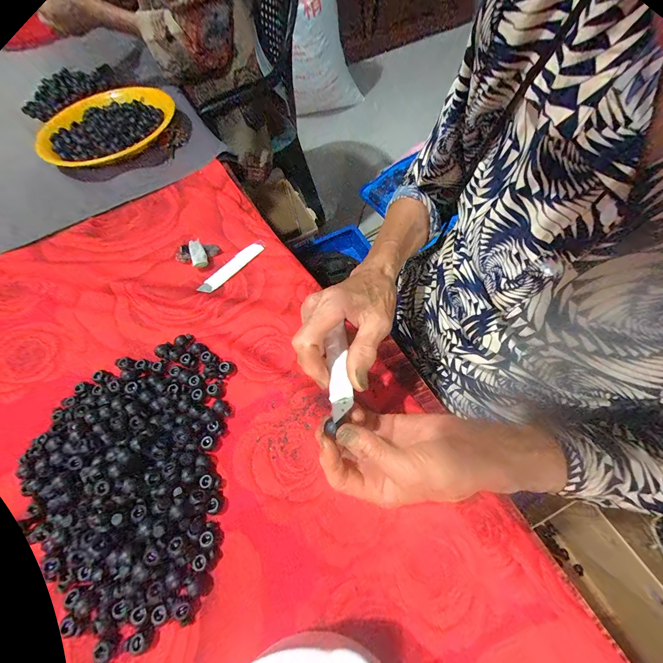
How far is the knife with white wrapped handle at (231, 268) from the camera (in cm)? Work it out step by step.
Edges: (202, 292), (260, 244)
Actual size ≈ 10.3 cm
Size in pixels = √((260 − 202)² + (292 − 244)²) = 75 px
Focal length ≈ 290 px
Depth = focal length × actual size / size in pixels = 290 × 10.3 / 75 = 39.8 cm
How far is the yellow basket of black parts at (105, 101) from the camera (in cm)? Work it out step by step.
Edges: (37, 154), (175, 104)
Actual size ≈ 27.9 cm
Size in pixels = √((175 − 37)² + (154 − 104)²) = 147 px
Depth = focal length × actual size / size in pixels = 290 × 27.9 / 147 = 55.0 cm
